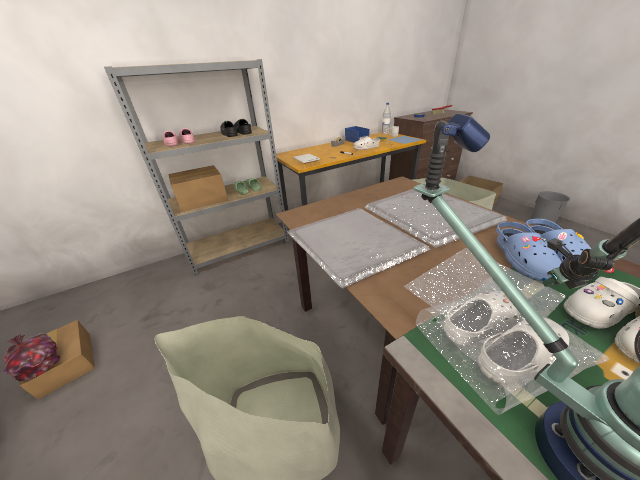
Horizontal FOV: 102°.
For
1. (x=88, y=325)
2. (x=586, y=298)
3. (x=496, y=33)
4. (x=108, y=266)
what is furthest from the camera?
(x=496, y=33)

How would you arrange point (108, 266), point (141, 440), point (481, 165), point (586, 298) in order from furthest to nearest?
point (481, 165) → point (108, 266) → point (141, 440) → point (586, 298)

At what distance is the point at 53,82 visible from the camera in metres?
1.613

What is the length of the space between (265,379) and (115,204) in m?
1.813

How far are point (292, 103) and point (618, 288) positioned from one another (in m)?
2.430

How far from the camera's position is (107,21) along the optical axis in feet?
5.276

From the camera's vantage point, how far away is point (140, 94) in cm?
183.9

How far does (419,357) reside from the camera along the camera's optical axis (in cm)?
70.6

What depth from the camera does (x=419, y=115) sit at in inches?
114.19

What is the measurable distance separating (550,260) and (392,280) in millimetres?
533

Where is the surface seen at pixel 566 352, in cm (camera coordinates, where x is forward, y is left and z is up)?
(45.3, -43.2, -19.7)

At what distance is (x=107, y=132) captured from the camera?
1.844 m

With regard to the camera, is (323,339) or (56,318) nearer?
(323,339)

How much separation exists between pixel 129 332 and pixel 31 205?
1143mm

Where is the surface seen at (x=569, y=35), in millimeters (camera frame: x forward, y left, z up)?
(2220, -2144, 1758)

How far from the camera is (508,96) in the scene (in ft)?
8.989

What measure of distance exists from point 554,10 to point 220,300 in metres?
3.738

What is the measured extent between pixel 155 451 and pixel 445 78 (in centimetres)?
420.8

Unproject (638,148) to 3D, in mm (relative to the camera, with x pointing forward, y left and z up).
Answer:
(2088, -2575, 740)

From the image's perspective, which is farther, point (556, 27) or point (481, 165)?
point (481, 165)

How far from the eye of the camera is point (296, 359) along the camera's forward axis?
140.8 cm

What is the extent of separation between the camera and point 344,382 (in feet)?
4.600

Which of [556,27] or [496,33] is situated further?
[496,33]
